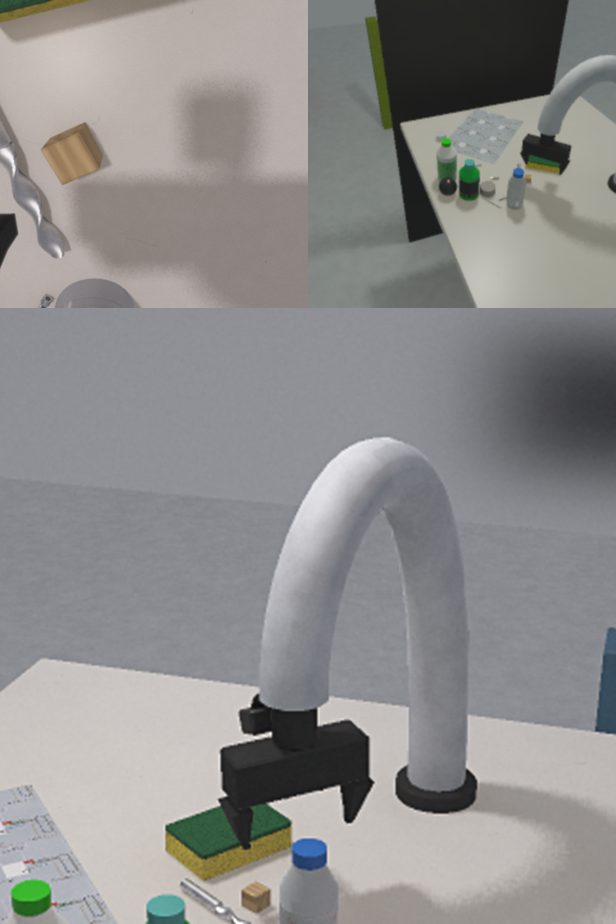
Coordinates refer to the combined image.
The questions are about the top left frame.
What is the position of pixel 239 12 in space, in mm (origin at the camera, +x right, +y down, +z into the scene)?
(39, -64, 141)

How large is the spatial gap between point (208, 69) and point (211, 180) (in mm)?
60

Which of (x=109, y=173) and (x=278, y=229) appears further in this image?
(x=278, y=229)

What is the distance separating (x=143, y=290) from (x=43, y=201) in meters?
0.086

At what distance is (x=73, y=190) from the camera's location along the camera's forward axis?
167 mm

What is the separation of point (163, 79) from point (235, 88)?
0.036 metres

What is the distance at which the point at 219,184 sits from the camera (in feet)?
0.564

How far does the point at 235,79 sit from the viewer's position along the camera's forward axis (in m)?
0.152

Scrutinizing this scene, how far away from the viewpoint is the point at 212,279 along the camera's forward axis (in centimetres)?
19.6

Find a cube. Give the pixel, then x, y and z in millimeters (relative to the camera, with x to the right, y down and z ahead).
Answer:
[72,153], at (-37, 0, 139)

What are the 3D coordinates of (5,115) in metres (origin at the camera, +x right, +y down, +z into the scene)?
(-0.073, -0.019, 0.151)

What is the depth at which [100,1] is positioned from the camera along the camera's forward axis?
13.5 cm

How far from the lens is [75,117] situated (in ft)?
0.502

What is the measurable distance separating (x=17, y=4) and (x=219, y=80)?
0.092m

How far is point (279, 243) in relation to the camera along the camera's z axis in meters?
0.189

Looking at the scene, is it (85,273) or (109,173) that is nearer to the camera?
(109,173)

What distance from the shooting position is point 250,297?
8.01 inches
